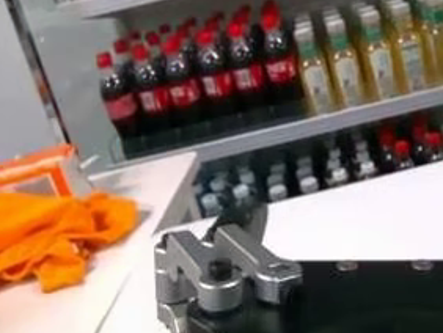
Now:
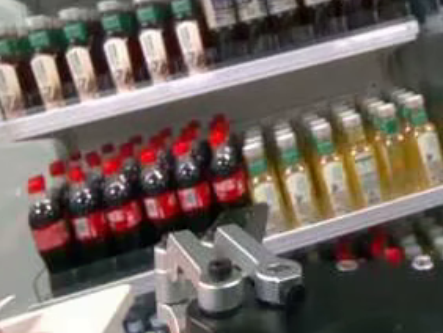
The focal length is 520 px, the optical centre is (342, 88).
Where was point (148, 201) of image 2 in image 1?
[206, 79]
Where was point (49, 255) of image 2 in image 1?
[120, 124]
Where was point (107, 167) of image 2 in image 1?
[166, 46]
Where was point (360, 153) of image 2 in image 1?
[407, 41]
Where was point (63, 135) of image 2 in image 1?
[126, 15]
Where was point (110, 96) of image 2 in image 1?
out of view
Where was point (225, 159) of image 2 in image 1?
[277, 42]
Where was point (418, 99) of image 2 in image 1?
out of view
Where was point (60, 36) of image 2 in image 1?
out of view
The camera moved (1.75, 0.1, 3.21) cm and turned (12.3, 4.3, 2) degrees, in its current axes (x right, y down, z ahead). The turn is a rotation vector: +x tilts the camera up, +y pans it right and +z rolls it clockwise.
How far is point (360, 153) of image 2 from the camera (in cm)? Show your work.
Match in image 1: (407, 41)
Lens distortion: small
With the camera's turn undone = (407, 41) rotated by (-12.3, -4.3, -2) degrees = (368, 152)
Disparity in x = 368 - 360 = 8 px, too small to triangulate
Depth by eye ≈ 109.7 cm
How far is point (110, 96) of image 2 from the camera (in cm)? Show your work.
Match in image 1: out of view, so can't triangulate
Depth by eye ≈ 101.8 cm
